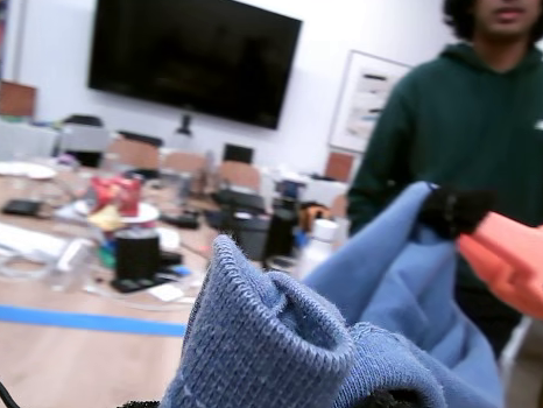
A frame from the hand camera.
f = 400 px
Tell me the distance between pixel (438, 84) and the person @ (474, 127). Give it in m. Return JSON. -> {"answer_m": 0.142}
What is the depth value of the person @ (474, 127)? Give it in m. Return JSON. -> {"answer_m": 0.929}
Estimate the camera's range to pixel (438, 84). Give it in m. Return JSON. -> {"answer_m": 0.975}
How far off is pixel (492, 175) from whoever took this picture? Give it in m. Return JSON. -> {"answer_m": 0.927}
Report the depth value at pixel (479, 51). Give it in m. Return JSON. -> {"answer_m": 0.944}
